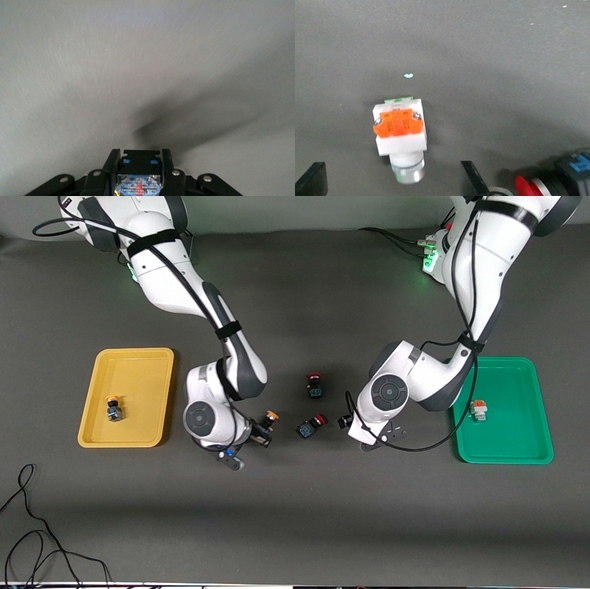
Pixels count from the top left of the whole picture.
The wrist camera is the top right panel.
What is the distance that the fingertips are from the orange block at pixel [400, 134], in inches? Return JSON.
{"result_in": 1.2}

